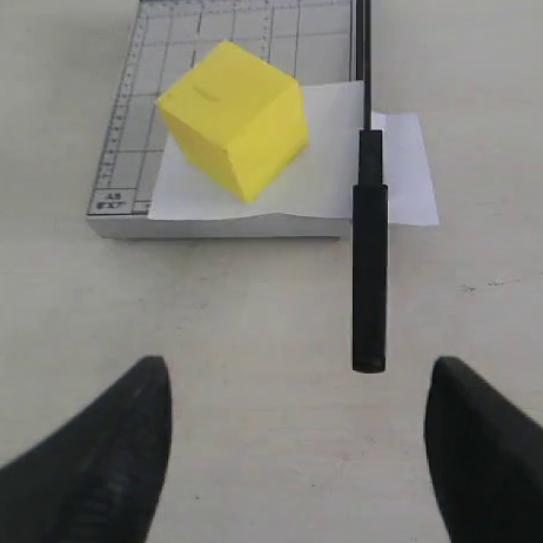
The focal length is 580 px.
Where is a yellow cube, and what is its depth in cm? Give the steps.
Position in the image: (233, 116)
Opposite edges: (190, 70), (287, 163)
Apparent size = sqrt((287 - 190)^2 + (163 - 70)^2) = 134 px
True size: about 8.1 cm
Distance from the camera = focal length * true size / apparent size = 580 * 8.1 / 134 = 35.1 cm
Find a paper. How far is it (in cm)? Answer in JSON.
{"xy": [314, 185], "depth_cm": 37.0}
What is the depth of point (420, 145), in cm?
39.6
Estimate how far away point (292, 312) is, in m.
0.37
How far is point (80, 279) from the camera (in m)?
0.41
